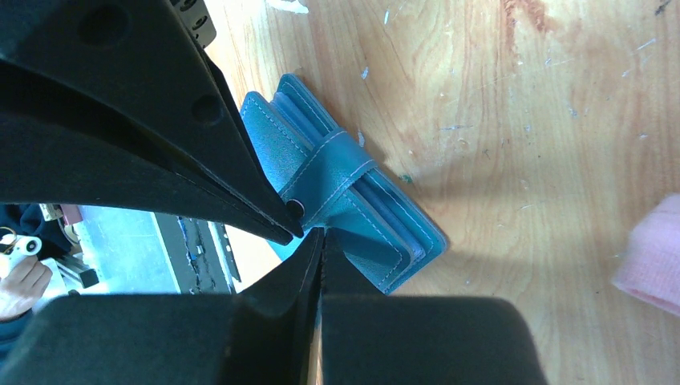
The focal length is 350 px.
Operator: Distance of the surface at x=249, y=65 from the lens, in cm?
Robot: 17.9 centimeters
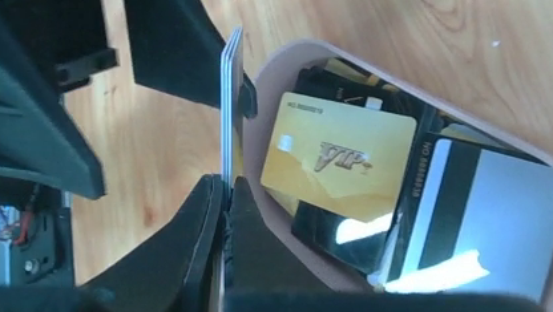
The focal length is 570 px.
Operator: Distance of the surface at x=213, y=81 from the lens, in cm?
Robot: 22.8 centimeters
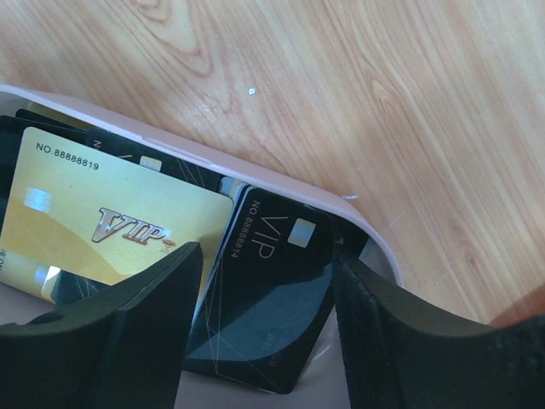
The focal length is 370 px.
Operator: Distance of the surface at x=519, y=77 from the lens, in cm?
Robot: 15.0 centimeters
